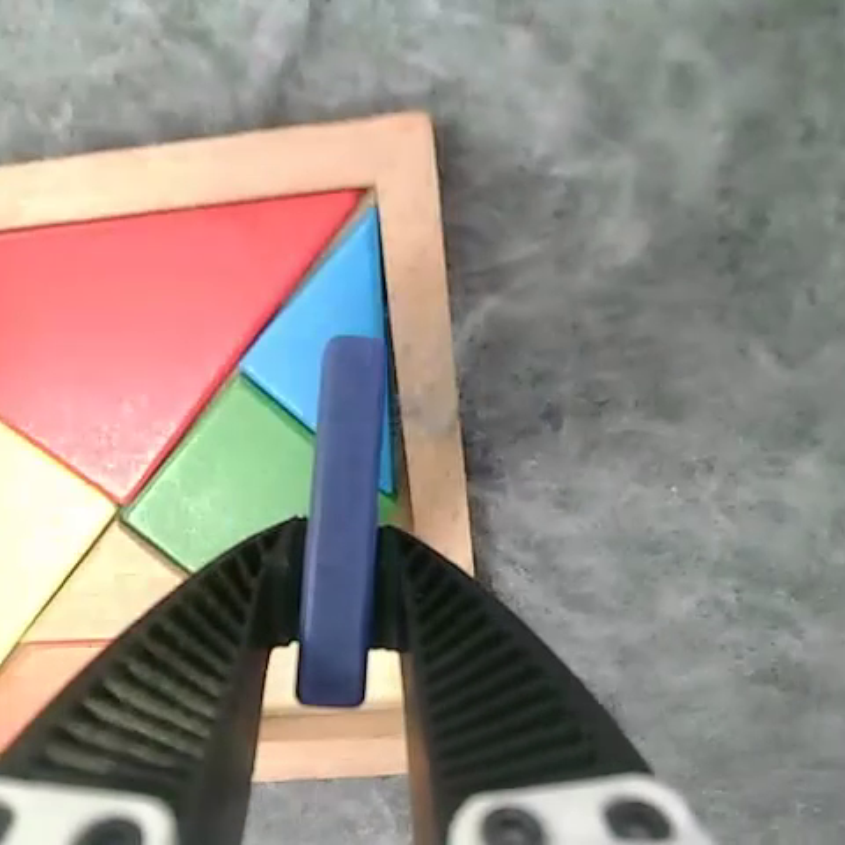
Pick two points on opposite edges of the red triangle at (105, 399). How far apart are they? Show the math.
Real size ≈ 4.9 cm
Edges: (83, 223), (118, 501)
Apparent size = √((118 - 83)² + (501 - 223)²) = 280 px
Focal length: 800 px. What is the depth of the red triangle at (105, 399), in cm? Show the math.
Depth = focal length × real size / apparent size = 800 × 4.9 / 280 = 14.0 cm
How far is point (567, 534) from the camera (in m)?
0.152
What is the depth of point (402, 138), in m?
0.123
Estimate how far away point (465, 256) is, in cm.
13.7
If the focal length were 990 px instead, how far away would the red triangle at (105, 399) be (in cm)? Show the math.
Depth = focal length × real size / apparent size = 990 × 4.9 / 280 = 17.3 cm
